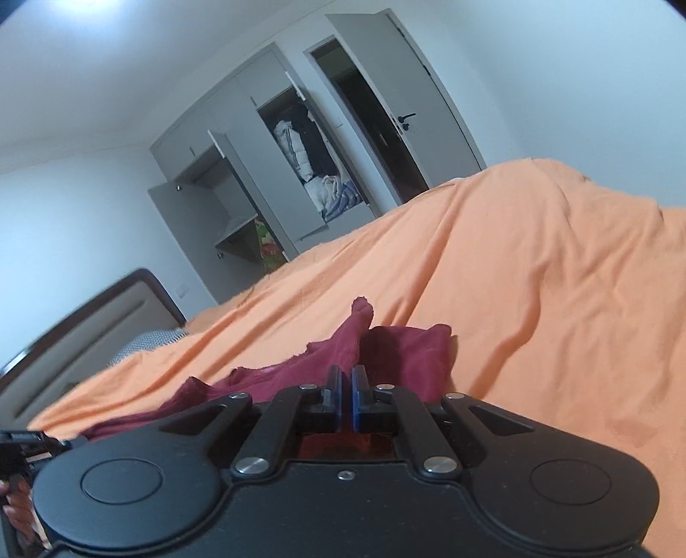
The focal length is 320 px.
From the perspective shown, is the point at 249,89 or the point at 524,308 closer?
the point at 524,308

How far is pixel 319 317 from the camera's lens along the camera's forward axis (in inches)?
20.53

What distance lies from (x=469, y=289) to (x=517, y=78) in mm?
2285

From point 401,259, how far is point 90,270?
7.876ft

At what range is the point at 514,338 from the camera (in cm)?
24.7

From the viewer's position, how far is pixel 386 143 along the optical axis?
3.12 metres

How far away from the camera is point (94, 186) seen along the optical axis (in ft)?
6.60

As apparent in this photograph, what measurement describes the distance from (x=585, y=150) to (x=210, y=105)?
324.7 cm

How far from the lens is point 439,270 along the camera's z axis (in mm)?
439

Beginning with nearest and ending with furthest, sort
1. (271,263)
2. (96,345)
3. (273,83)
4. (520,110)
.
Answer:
(96,345) → (520,110) → (273,83) → (271,263)

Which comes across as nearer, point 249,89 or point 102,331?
point 102,331

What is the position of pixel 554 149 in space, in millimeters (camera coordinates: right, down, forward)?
(1537, -1062, 1800)

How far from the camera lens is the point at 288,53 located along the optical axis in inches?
91.63

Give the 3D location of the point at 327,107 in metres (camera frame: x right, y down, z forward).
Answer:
(-0.172, -1.690, 2.529)

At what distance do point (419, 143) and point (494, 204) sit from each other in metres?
1.89

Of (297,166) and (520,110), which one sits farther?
(297,166)

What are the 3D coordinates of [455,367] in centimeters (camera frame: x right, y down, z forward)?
(9.6, 6.5, 26.3)

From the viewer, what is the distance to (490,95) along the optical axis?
220.0 centimetres

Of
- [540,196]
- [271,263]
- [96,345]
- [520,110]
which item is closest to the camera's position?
[540,196]

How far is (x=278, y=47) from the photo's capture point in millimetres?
2300

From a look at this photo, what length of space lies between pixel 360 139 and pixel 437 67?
1.02m

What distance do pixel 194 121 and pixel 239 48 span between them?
2.929ft

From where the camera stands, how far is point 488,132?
2417 millimetres
